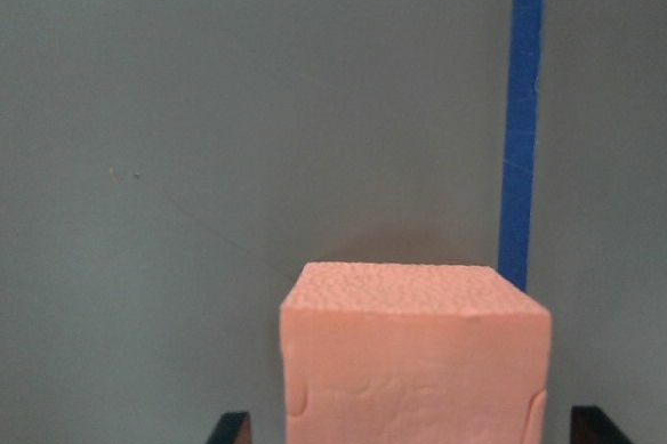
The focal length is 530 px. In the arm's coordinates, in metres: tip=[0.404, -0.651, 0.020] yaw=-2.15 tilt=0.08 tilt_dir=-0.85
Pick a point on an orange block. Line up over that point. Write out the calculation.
Orange block: pixel (417, 389)
Going straight down, the gripper lands at: (407, 422)
Offset right in the picture ≈ -0.001 m
Offset up in the picture ≈ 0.025 m
Picture right, in the arm's axes = (cos(yaw), sin(yaw)) = (cos(-2.15), sin(-2.15)) = (-0.547, -0.837)
Picture up, in the arm's axes = (-sin(yaw), cos(yaw)) = (0.837, -0.547)
Move = offset right × picture right + offset up × picture up = -0.001 × (-0.547, -0.837) + 0.025 × (0.837, -0.547) = (0.021, -0.013) m
Target = tip + move = (0.404, -0.651) + (0.021, -0.013) = (0.425, -0.664) m
Length of the move = √(0.021² + (-0.013)²) = 0.025 m
Already lined up (within 0.02 m)? 0.025 ≥ 0.02, so no
